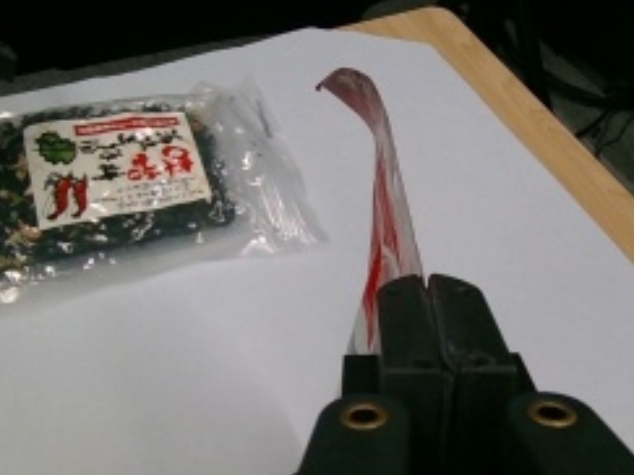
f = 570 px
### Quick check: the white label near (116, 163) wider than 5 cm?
Yep

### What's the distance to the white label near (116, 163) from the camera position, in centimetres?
42.9 cm

